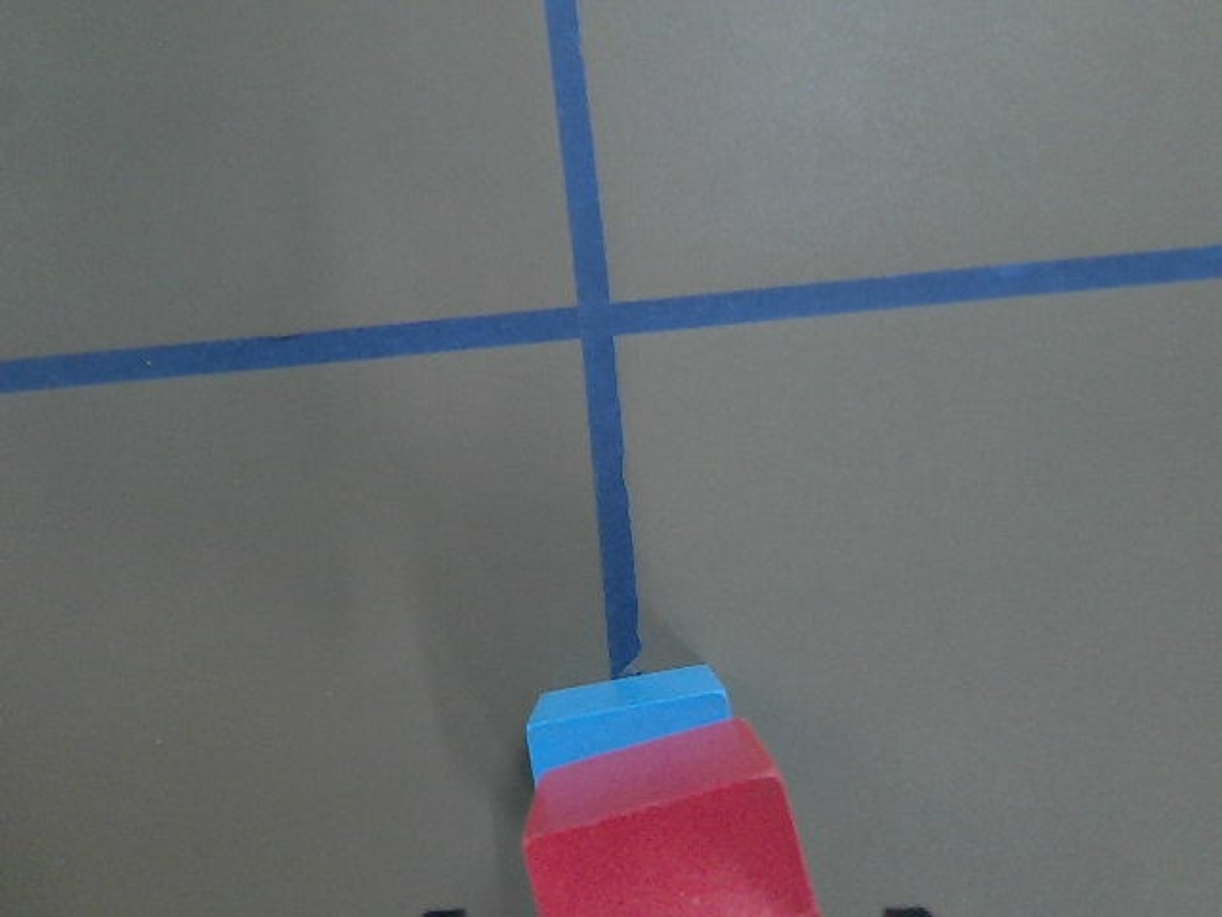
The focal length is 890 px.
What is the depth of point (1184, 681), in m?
0.261
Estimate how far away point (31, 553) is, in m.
0.267
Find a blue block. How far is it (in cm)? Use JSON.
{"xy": [587, 721], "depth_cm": 21.4}
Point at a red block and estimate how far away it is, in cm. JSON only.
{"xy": [673, 826], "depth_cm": 17.4}
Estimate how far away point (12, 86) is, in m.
0.275
